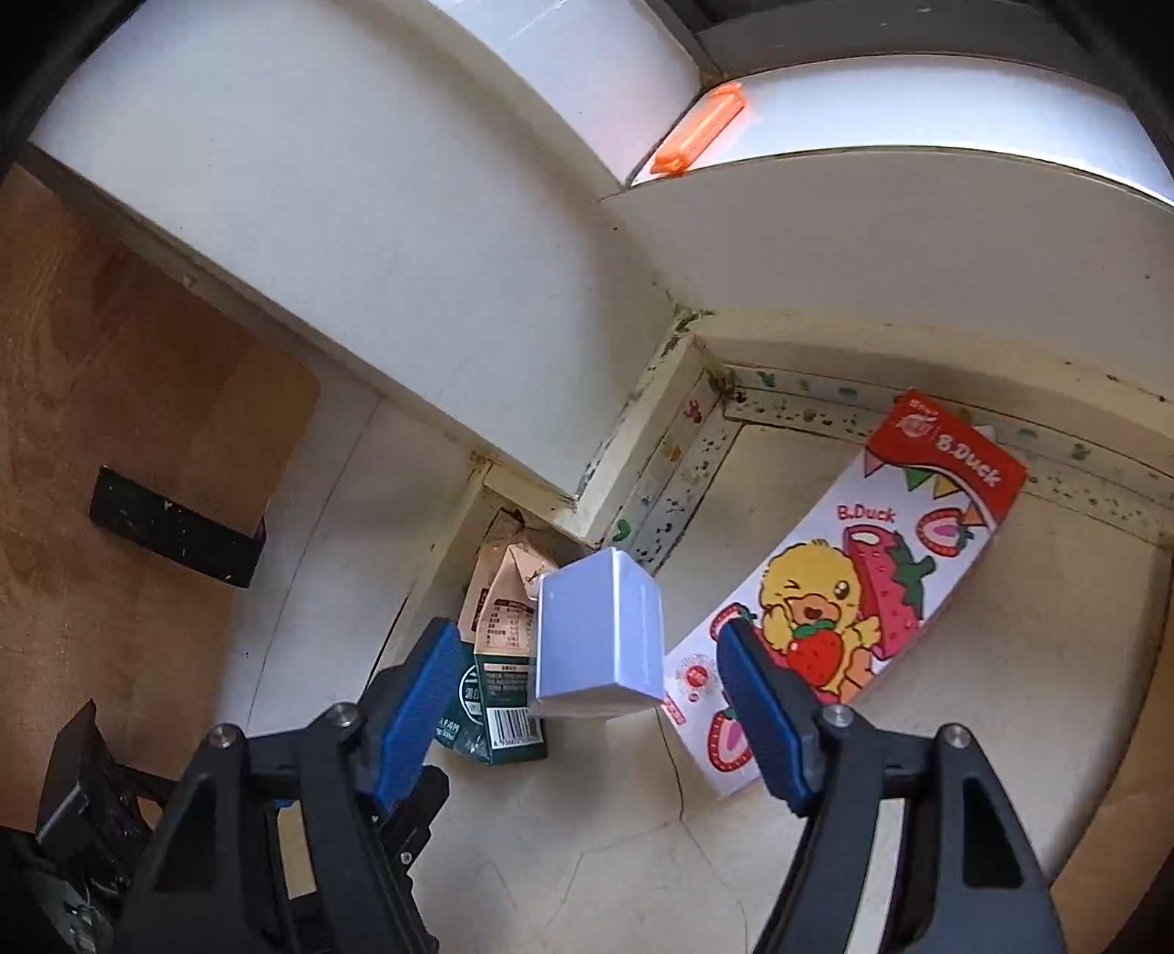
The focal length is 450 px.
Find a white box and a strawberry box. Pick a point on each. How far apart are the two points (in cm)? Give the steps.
White box: pixel (597, 634), depth: about 9.7 cm
Strawberry box: pixel (852, 588), depth: about 11.0 cm
Gap in the image plane: about 7.3 cm
Depth gap = 11.0 - 9.7 = 1.3 cm
Straight-line distance = sqrt(gap in the image plane^2 + depth gap^2) = sqrt(7.3^2 + 1.3^2) = 7.4 cm
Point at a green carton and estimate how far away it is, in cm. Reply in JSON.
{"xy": [499, 689], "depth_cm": 18.3}
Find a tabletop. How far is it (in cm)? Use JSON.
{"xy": [587, 880], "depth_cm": 14.6}
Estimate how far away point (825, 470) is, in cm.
16.6
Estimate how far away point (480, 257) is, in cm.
13.1
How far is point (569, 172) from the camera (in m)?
0.134
